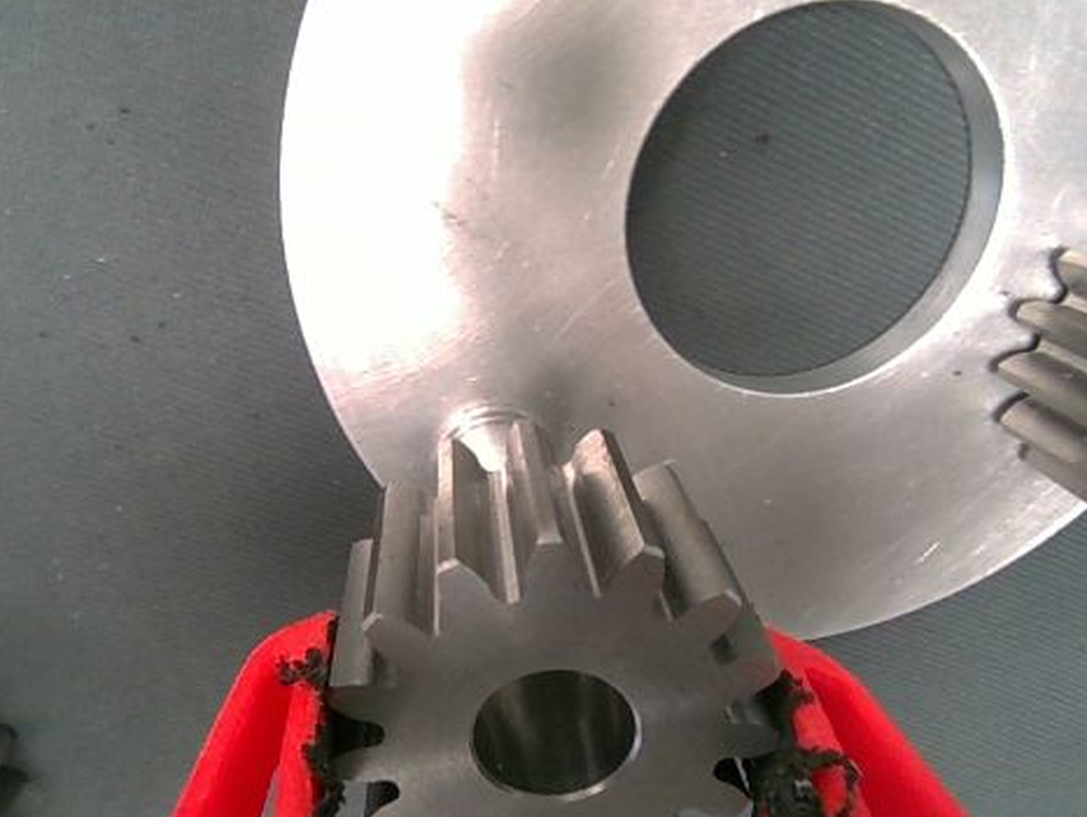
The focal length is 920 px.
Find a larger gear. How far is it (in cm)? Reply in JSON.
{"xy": [556, 652], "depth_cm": 7.8}
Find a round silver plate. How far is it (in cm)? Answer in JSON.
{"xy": [509, 17], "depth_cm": 10.7}
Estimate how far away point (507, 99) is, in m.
0.111
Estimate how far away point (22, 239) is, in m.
0.120
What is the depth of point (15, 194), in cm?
11.8
